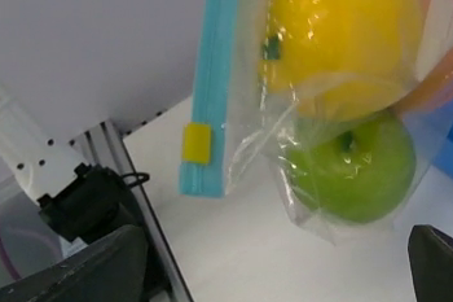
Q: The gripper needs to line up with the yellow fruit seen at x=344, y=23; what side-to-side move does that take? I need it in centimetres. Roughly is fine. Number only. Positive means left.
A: -3
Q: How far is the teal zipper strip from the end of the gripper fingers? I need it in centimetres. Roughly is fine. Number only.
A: 5
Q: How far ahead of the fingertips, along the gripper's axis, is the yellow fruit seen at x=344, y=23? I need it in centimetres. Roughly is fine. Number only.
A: 10
